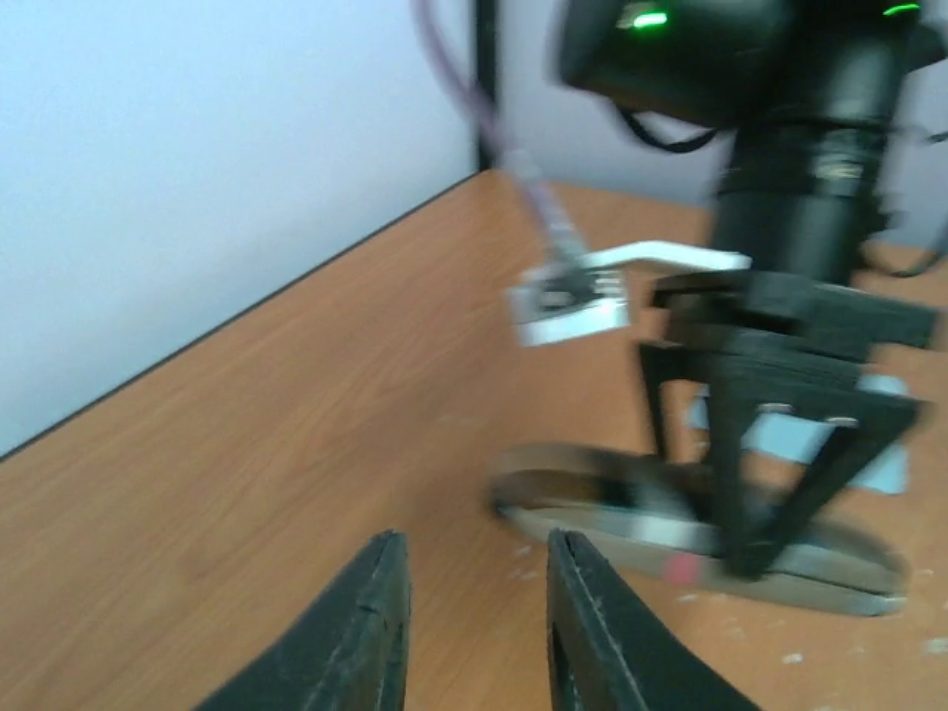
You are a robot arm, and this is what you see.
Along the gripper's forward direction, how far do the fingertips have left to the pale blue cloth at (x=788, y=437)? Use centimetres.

Ignoring sideways offset, the pale blue cloth at (x=788, y=437) is ahead of the fingertips along the gripper's axis by 29 cm.

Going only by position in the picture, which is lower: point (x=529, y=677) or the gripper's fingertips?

In the picture, point (x=529, y=677) appears lower than the gripper's fingertips.

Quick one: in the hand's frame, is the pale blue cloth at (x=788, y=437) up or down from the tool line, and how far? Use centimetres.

In the gripper frame, the vertical correction needed to align with the pale blue cloth at (x=788, y=437) is 16 cm down.

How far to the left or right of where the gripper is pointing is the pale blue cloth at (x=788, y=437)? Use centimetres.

Compared with the fingertips, the pale blue cloth at (x=788, y=437) sits off to the side by 23 cm right.

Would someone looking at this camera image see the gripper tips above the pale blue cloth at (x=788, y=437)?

No.

